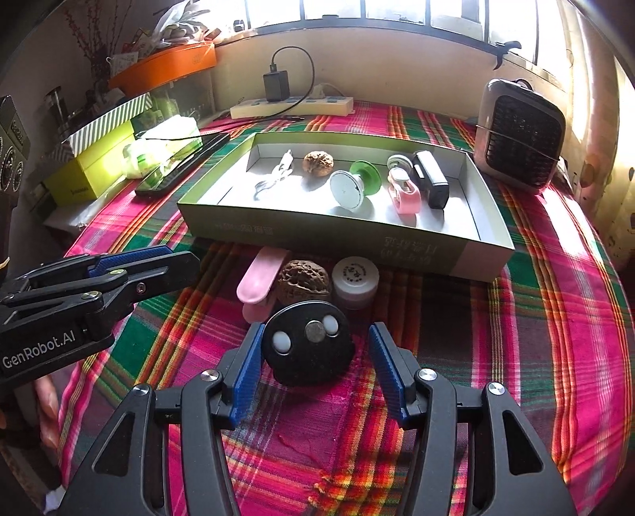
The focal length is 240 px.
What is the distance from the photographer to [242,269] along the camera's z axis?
168mm

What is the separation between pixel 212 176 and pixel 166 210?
8.0 cm

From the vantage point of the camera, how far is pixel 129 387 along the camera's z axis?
11.0 cm

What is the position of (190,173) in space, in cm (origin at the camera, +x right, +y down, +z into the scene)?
(-16.7, -12.3, 27.9)

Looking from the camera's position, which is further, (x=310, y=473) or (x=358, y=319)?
(x=358, y=319)

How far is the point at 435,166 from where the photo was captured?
0.634 feet

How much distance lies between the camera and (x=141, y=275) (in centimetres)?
9.2

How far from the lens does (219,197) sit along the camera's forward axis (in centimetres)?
21.6

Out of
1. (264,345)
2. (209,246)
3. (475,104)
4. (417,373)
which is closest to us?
(417,373)

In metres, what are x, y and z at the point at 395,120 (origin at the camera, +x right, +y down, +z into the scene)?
(0.146, -0.267, 0.375)

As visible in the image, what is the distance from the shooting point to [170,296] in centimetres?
15.6

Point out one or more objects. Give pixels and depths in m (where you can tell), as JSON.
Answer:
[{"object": "white cable", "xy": [274, 175]}, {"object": "open grey box", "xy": [437, 254], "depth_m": 0.138}, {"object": "small white jar", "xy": [355, 280], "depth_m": 0.134}, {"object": "walnut", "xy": [318, 162], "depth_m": 0.218}, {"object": "pink clip", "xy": [405, 195], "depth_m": 0.178}, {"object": "small fan heater", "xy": [520, 139]}]

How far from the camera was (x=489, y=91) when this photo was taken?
17.2 centimetres

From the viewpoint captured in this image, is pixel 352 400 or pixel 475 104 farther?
pixel 475 104

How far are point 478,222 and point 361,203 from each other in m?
0.106

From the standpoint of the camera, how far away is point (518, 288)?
13.9cm

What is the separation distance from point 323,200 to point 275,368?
15.0 centimetres

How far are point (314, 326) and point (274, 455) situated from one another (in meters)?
0.070
